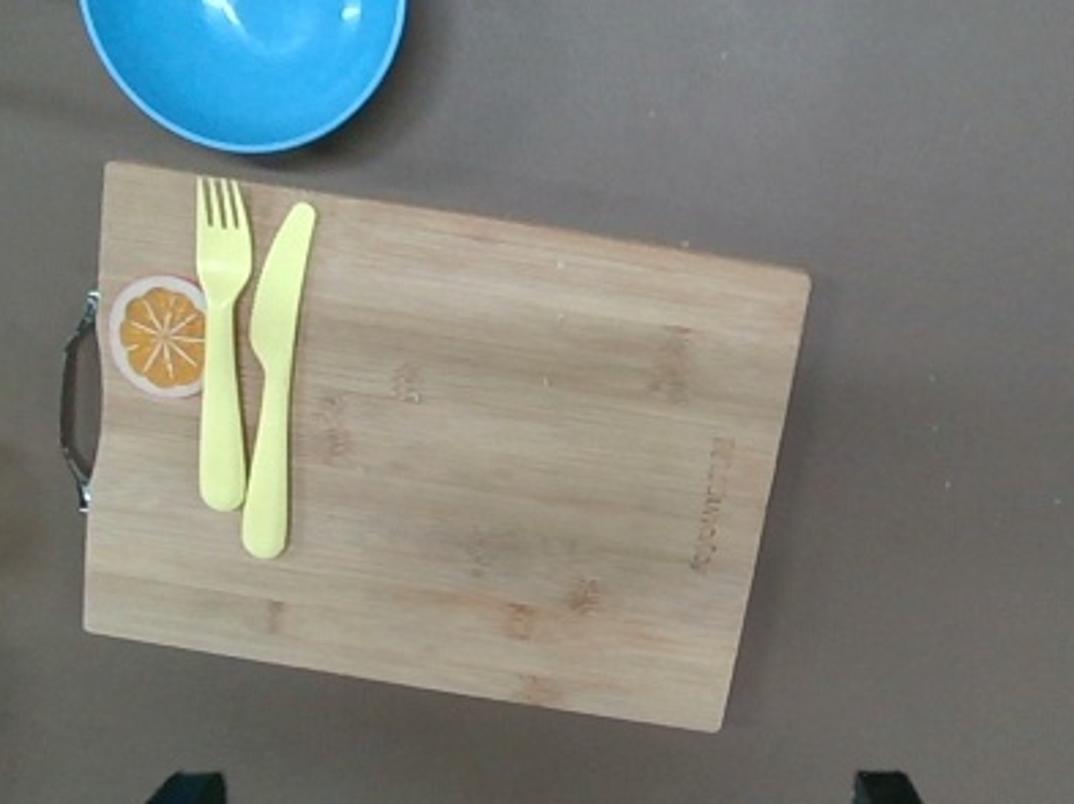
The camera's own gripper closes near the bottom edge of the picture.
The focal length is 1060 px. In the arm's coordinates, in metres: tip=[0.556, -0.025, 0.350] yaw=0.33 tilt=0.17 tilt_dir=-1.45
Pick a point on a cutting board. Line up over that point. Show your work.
Cutting board: pixel (537, 411)
Going straight down, the gripper lands at: (612, 343)
Offset right in the image: about -0.037 m
Offset up in the image: about -0.032 m
Image right, in the arm's axes = (cos(yaw), sin(yaw)) = (cos(0.33), sin(0.33)) = (0.946, 0.324)
Image up, in the arm's axes = (-sin(yaw), cos(yaw)) = (-0.324, 0.946)
Move = offset right * image right + offset up * image up = -0.037 * (0.946, 0.324) + (-0.032) * (-0.324, 0.946) = (-0.025, -0.042) m
Target = tip + move = (0.556, -0.025) + (-0.025, -0.042) = (0.531, -0.067) m
Length of the move = sqrt((-0.025)^2 + (-0.042)^2) = 0.049 m
Lined up to begin with (within 0.02 m)? 0.049 >= 0.02, so no
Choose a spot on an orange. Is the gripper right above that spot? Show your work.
Orange: pixel (159, 313)
Going straight down, the gripper lands at: (612, 343)
Offset right in the image: about -0.212 m
Offset up in the image: about 0.020 m
Image right, in the arm's axes = (cos(yaw), sin(yaw)) = (cos(0.33), sin(0.33)) = (0.946, 0.324)
Image up, in the arm's axes = (-sin(yaw), cos(yaw)) = (-0.324, 0.946)
Move = offset right * image right + offset up * image up = -0.212 * (0.946, 0.324) + 0.020 * (-0.324, 0.946) = (-0.207, -0.050) m
Target = tip + move = (0.556, -0.025) + (-0.207, -0.050) = (0.349, -0.075) m
Length of the move = sqrt((-0.207)^2 + (-0.050)^2) = 0.213 m
Lined up (within 0.02 m)? 0.213 >= 0.02, so no
